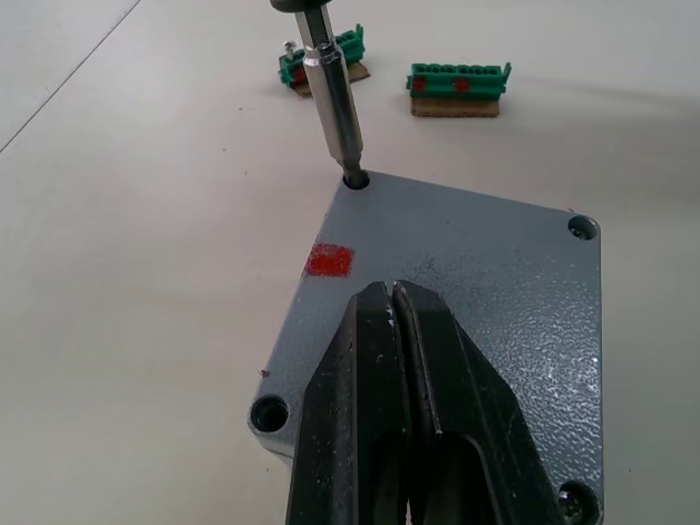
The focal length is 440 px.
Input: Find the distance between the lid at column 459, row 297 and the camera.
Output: Approx. 3.9 inches.
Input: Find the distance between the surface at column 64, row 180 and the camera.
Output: Approx. 7.4 inches.
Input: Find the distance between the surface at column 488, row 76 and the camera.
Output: Approx. 7.8 inches.
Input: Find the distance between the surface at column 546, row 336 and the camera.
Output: Approx. 3.7 inches.
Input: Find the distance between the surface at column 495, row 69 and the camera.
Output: Approx. 7.9 inches.
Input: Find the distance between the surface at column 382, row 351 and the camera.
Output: Approx. 2.8 inches.
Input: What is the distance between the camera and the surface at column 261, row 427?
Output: Approx. 3.2 inches.
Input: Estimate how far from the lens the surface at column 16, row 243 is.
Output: Approx. 6.7 inches.
